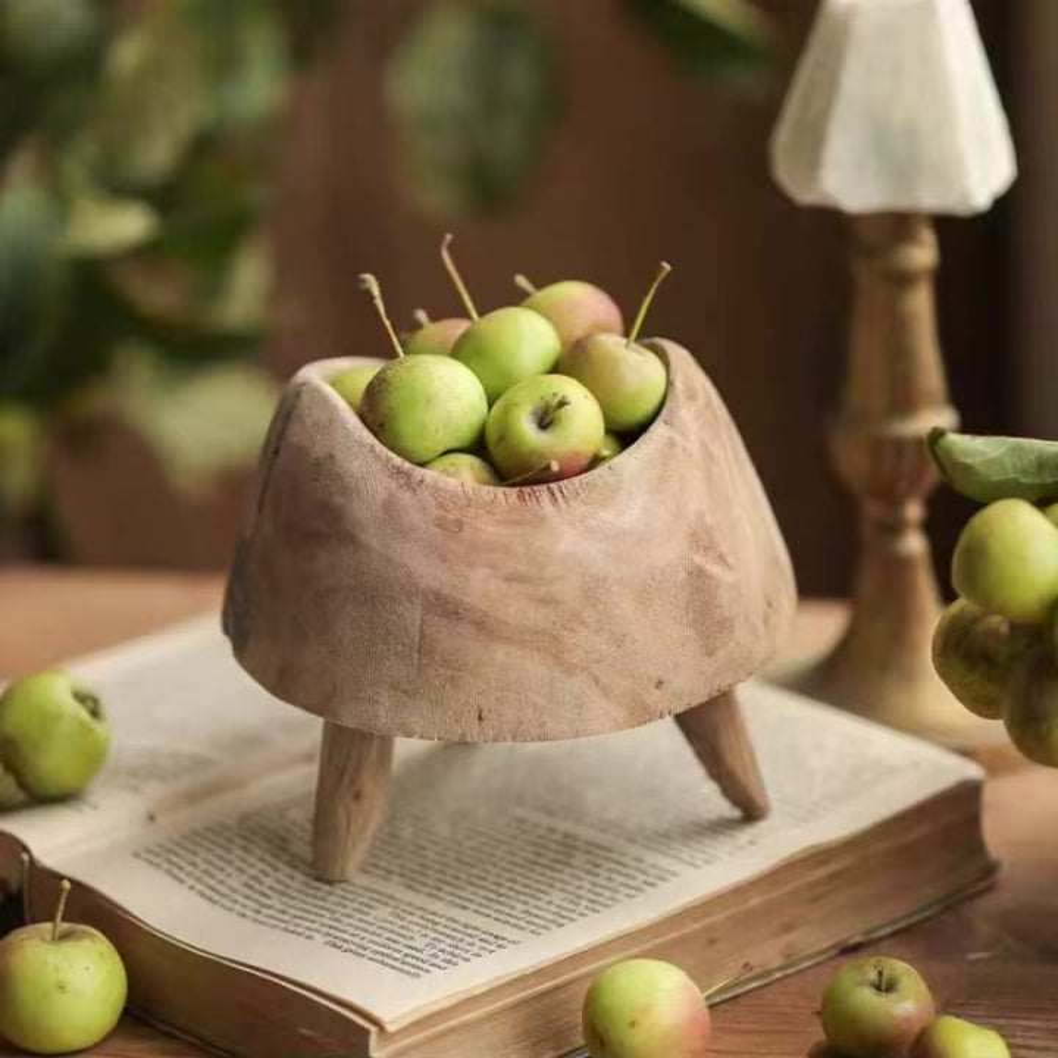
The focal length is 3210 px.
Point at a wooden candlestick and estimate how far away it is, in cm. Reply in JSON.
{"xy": [891, 487], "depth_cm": 98.5}
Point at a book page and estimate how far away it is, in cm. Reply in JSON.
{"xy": [503, 854], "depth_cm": 86.5}
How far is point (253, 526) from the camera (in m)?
0.846
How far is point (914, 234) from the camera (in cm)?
96.6
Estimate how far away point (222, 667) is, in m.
1.025
